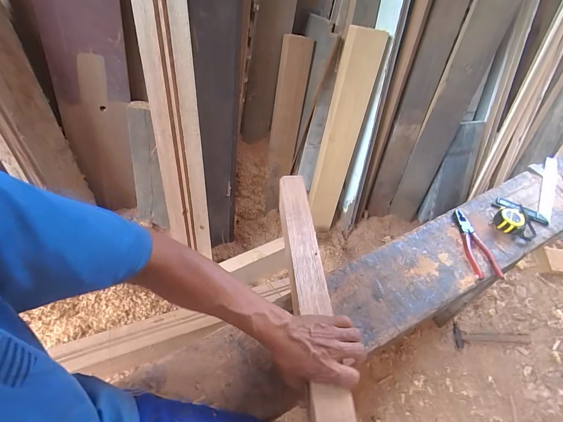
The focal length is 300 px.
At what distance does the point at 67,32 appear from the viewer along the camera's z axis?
603mm

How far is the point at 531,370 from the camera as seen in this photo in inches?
42.70

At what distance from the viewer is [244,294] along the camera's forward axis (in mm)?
422

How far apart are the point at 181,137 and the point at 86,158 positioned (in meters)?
0.289

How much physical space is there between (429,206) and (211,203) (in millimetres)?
944

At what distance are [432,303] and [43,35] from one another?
3.202ft

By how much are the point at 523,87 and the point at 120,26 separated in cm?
137.7

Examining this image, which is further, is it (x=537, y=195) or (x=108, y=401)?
(x=537, y=195)

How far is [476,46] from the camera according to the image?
98.8 centimetres

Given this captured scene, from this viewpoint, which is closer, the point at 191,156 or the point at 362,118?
the point at 191,156

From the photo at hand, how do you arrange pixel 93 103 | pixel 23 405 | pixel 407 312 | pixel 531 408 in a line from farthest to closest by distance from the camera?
1. pixel 531 408
2. pixel 93 103
3. pixel 407 312
4. pixel 23 405

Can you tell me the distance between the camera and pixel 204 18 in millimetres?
658

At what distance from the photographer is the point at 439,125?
1121 mm

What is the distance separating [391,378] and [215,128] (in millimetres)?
1059

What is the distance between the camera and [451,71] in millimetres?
1015

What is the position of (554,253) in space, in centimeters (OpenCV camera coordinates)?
(120.0, 18.9, 128.7)

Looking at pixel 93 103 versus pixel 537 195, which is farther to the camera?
pixel 537 195

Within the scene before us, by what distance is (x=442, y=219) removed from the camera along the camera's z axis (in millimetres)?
781

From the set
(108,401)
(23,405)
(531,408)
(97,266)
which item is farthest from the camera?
(531,408)

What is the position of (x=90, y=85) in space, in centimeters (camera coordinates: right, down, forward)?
(-43.3, -28.5, 67.4)

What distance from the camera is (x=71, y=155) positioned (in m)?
0.750

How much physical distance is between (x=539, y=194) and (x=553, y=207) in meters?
0.048

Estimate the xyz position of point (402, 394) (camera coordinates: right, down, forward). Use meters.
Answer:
(0.437, 0.660, 1.058)
